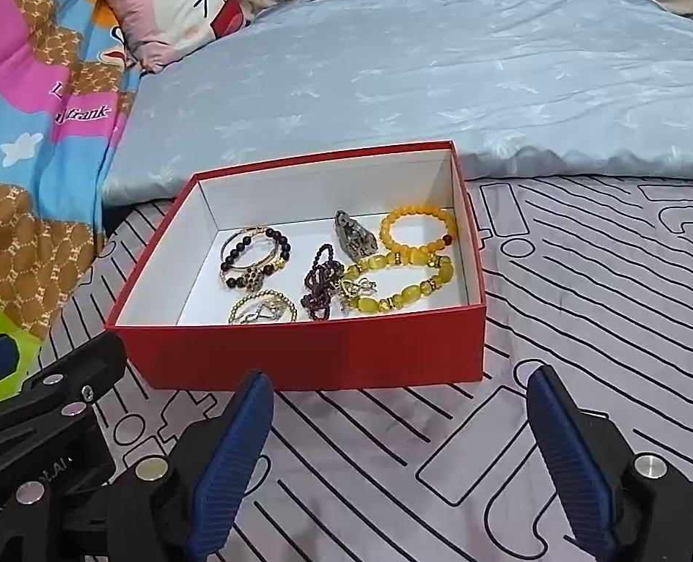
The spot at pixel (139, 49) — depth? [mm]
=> 789 millimetres
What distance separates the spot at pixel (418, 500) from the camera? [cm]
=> 21.4 centimetres
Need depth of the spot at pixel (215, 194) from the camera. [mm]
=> 395 millimetres
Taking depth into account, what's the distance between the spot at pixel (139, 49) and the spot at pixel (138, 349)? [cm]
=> 80.0 centimetres
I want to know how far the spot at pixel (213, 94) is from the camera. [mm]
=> 612 millimetres
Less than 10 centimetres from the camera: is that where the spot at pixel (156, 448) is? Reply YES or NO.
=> NO
